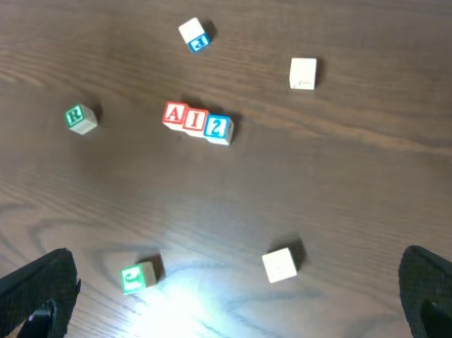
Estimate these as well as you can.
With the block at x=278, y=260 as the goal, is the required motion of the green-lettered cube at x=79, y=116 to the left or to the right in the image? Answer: right
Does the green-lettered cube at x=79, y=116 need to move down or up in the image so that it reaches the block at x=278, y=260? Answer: down
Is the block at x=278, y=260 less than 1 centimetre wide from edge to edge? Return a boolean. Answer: false
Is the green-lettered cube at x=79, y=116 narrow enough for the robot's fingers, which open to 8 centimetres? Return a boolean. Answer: true
